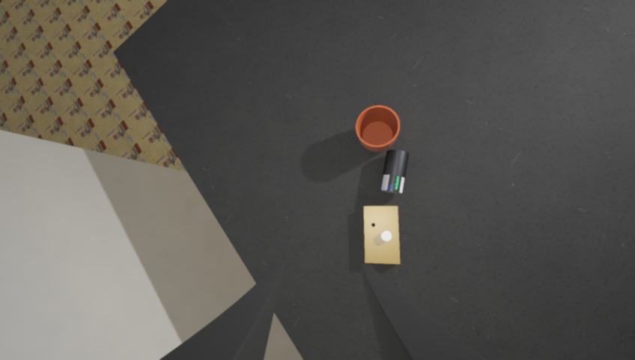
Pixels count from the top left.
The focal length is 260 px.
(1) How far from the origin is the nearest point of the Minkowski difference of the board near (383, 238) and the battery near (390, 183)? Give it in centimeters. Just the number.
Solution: 1.8
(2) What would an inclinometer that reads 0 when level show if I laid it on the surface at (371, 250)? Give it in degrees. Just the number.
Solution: 0
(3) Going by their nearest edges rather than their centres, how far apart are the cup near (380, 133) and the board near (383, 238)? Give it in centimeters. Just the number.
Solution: 8.2
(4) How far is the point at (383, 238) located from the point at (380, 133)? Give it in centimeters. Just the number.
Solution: 16.2
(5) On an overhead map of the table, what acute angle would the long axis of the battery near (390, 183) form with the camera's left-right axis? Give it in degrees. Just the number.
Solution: 79
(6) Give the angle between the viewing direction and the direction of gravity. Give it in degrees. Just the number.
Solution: 15
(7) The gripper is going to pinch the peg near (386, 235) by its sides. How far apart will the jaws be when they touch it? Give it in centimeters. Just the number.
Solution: 1.5
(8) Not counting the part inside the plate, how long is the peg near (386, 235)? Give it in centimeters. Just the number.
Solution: 0.8
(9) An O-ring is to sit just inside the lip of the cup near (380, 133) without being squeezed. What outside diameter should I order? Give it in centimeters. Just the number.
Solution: 5.6
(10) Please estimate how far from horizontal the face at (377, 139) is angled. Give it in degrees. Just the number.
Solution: 0
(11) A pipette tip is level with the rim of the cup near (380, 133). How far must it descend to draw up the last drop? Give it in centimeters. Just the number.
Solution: 4.6
